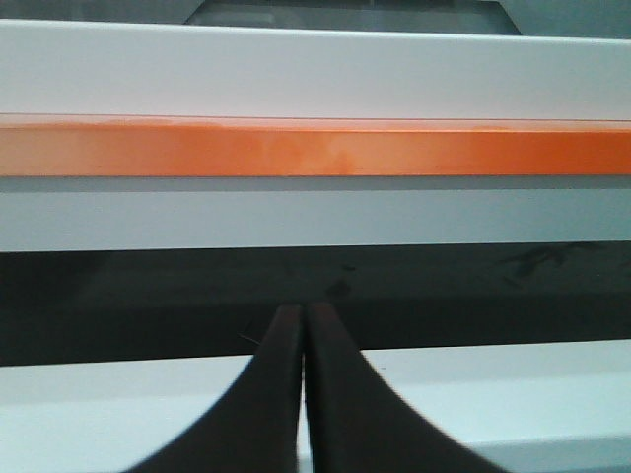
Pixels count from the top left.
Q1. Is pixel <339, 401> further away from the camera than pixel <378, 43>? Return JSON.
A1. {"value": false}

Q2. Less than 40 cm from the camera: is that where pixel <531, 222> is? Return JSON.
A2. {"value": true}

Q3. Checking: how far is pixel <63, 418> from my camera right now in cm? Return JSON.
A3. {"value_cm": 22.0}

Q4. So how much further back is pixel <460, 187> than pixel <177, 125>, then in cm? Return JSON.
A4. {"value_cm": 3.9}

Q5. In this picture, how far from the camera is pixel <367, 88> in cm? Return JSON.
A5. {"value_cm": 21.8}

